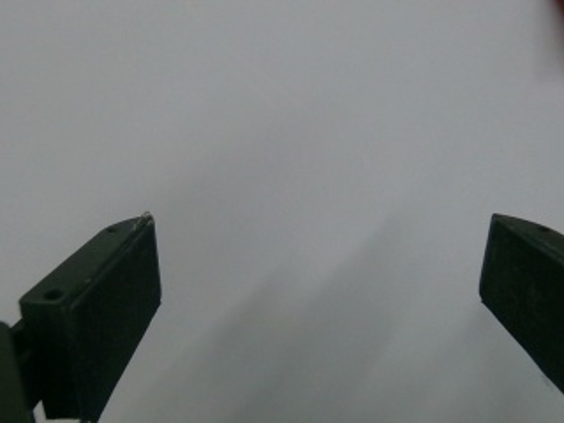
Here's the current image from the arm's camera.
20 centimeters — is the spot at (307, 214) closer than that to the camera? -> yes
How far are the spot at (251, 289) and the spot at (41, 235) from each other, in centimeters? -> 9.9 centimeters
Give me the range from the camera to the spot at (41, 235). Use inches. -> 6.5 inches
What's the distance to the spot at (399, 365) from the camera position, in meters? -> 0.123 meters
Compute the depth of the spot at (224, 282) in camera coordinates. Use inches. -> 5.7 inches
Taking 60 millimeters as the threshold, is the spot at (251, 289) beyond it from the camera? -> yes
